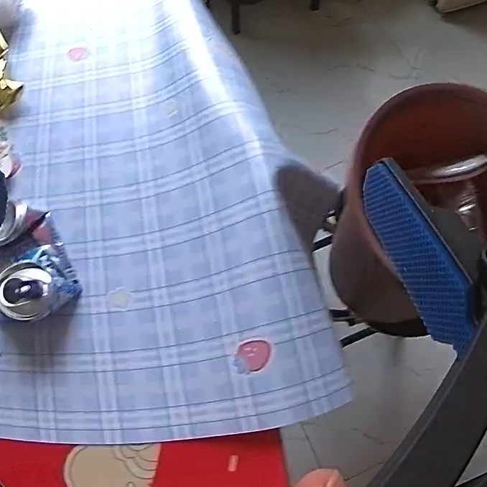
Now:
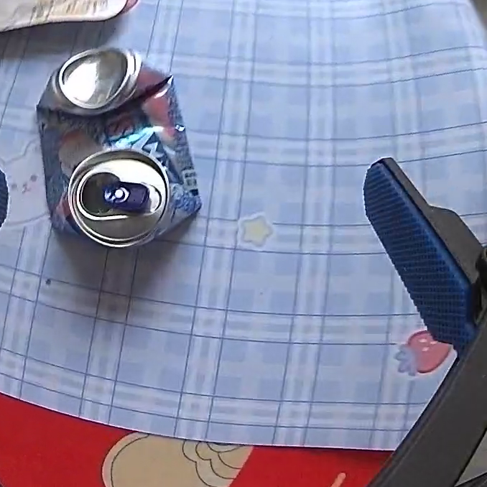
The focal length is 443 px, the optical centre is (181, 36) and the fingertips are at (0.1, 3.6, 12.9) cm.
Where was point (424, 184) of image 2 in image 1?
[225, 245]
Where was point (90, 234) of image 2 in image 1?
[13, 316]
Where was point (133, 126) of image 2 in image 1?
[30, 248]
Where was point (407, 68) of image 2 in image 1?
[203, 170]
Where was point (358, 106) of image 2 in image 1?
[174, 204]
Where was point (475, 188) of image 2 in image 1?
[257, 240]
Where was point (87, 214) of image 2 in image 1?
[8, 304]
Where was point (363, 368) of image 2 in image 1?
[214, 375]
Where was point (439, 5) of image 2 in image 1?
[222, 118]
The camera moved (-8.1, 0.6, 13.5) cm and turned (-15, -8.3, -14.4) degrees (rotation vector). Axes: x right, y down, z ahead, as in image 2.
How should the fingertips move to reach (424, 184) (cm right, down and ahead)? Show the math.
In image 1: (225, 245)
Lens distortion: too large to triangulate
Depth ≈ 20.0 cm
Right of the camera ≈ 12.9 cm
Down from the camera ≈ 7.8 cm
From the fingertips = (right, down, depth) - fingertips = (12.9, 7.8, 20.0) - (0.1, 3.6, 12.9) = (12.8, 4.2, 7.1) cm
If I closed now, would that point be between the fingertips? no
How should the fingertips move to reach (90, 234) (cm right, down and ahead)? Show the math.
In image 1: (13, 316)
Lens distortion: too large to triangulate
Depth ≈ 19.4 cm
Right of the camera ≈ -4.4 cm
Down from the camera ≈ 9.5 cm
From the fingertips = (right, down, depth) - fingertips = (-4.4, 9.5, 19.4) - (0.1, 3.6, 12.9) = (-4.5, 5.9, 6.5) cm
If I closed now, would that point be between the fingertips? no
